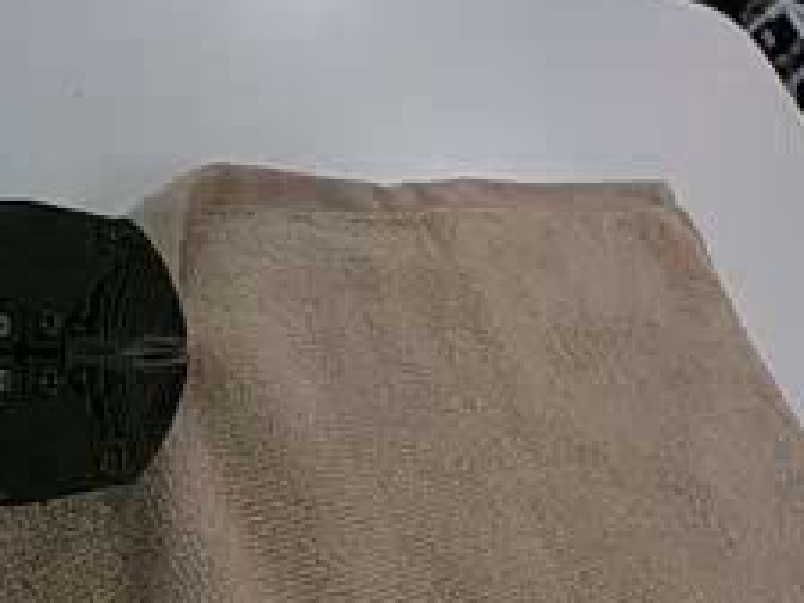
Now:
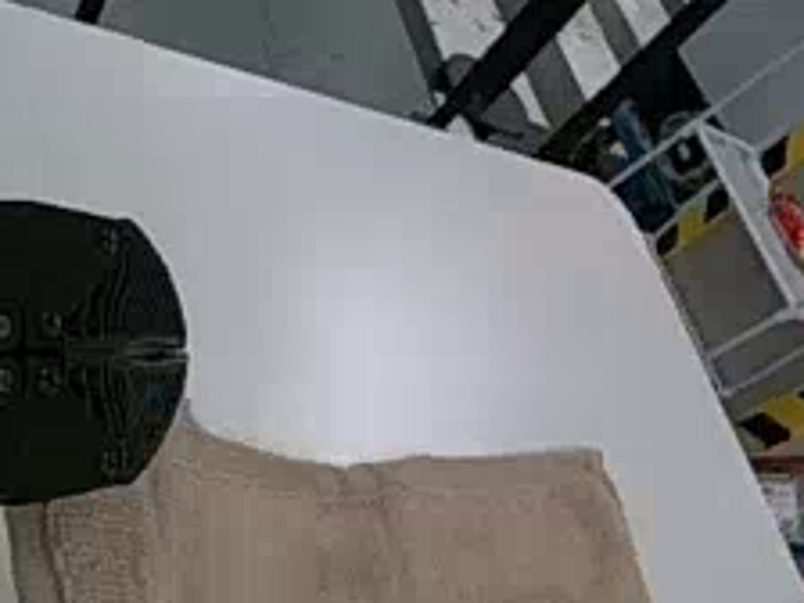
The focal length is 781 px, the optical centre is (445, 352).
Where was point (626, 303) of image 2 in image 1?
[764, 132]
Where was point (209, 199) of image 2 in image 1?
[327, 12]
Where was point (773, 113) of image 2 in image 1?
out of view
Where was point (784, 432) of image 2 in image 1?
out of view
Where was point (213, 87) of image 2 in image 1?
out of view
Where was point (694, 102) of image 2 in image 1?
out of view
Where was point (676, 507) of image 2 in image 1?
out of view
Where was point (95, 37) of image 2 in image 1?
out of view
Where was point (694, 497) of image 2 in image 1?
out of view
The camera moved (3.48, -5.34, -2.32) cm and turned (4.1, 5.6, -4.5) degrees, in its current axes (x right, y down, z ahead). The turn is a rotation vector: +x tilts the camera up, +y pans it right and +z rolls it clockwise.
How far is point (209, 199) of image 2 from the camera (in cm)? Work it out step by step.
Same point in image 1: (327, 12)
Lens distortion: small
With the camera's turn undone = (327, 12) rotated by (-4.1, -5.6, 4.5) degrees = (277, 60)
Disparity in y = 60 - 199 = -139 px
Pixels from centre = 60 - 352 = -292 px
Depth = (focal length · move down - pixels from centre · move ahead) / disparity = (781 · (-5.34) - (-292) · (-2.32)) / (-139) = (-4170.54 - 677.44) / (-139) = -4847.98 / (-139) = 34.9 cm
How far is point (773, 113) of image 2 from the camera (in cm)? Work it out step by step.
Same point in image 1: out of view, so can't triangulate
Depth by eye ≈ 212.6 cm
